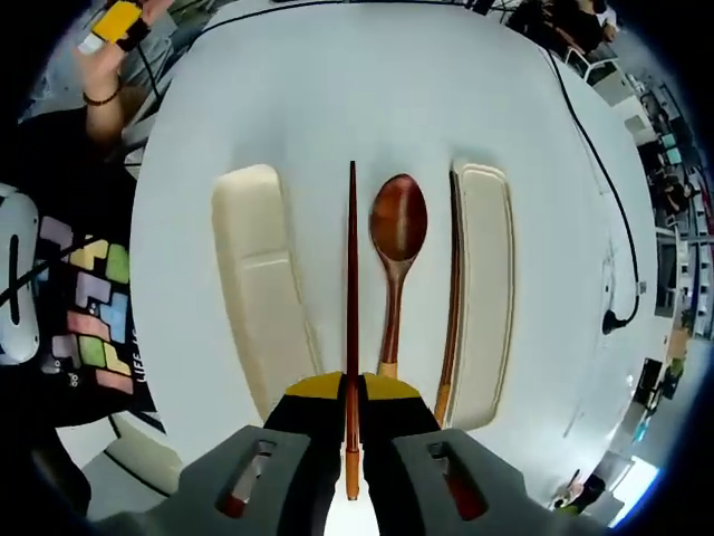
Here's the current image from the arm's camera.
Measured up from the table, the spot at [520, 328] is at 0 mm.
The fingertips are 34 mm off the table.
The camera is 161 mm above the table.
